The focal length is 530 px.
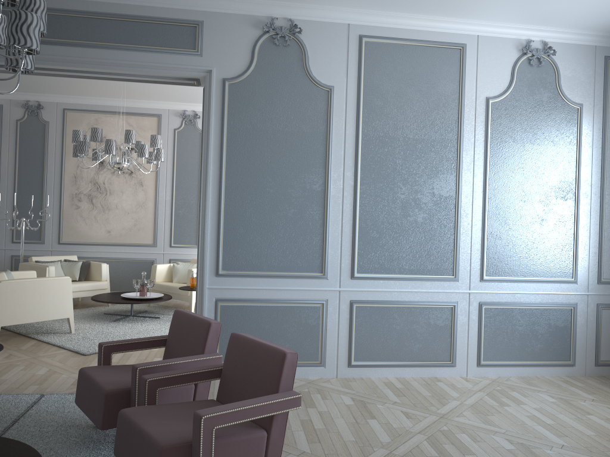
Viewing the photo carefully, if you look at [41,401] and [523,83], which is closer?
[41,401]

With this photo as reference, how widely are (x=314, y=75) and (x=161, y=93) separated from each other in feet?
11.4

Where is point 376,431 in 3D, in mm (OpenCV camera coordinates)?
(402, 1188, 2960)

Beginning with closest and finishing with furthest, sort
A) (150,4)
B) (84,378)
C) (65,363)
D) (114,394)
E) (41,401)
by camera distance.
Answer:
(114,394), (84,378), (41,401), (150,4), (65,363)

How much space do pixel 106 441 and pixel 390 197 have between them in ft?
8.16

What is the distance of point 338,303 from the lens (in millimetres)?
3959

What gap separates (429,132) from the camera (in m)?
4.05

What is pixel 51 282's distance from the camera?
493cm

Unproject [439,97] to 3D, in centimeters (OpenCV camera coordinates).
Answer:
(103, -94, 407)

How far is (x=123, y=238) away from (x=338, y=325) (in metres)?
4.31

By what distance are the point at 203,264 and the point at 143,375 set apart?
4.72 ft

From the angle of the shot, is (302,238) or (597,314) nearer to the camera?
(302,238)

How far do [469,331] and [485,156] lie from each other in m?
1.37

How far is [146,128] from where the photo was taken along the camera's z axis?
23.9ft

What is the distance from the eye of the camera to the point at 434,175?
4061mm

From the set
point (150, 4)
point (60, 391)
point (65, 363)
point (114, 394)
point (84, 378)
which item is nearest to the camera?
point (114, 394)

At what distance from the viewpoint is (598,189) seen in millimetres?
4253

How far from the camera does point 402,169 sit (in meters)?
4.02

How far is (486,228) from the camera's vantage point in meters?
4.12

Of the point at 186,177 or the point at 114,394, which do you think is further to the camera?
the point at 186,177

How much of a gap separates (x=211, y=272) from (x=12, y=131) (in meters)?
4.82

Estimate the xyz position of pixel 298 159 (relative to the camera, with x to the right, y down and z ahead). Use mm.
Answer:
(-51, -441, 3913)

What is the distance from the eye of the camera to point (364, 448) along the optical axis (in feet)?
8.94
